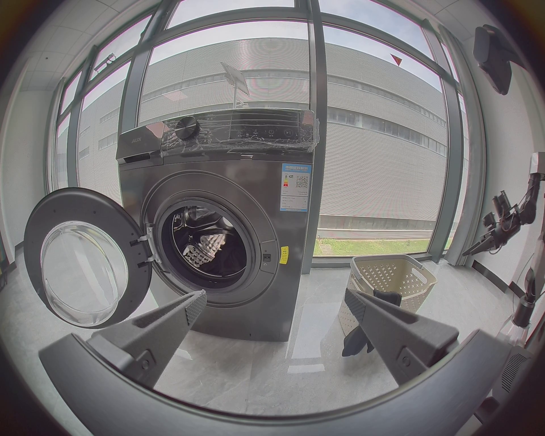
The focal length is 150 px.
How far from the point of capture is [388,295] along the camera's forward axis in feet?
1.194

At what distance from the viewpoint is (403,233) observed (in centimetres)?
106.2

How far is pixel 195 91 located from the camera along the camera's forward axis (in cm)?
78.4

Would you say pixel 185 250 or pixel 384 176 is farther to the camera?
pixel 384 176

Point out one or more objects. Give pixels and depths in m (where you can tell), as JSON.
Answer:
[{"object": "cream laundry basket", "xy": [391, 273], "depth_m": 0.622}, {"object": "black garment", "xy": [355, 342]}, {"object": "grey washing machine", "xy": [228, 228]}]

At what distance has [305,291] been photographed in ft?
2.853

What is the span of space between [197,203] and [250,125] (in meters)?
0.231

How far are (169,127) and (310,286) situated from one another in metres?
1.060

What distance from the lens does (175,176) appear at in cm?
33.3

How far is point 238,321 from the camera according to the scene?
482 millimetres

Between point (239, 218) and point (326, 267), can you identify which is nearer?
point (239, 218)

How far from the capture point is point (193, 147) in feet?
0.989

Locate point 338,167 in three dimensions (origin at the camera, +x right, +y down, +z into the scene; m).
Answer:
(0.439, -0.331, 0.896)

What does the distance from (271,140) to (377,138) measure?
98.9 cm

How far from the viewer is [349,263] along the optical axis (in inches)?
42.87

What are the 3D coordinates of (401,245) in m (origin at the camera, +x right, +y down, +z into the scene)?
(1.219, 0.262, 1.099)

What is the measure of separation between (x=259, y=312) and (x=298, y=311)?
0.364 meters

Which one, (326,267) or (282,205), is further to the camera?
(326,267)
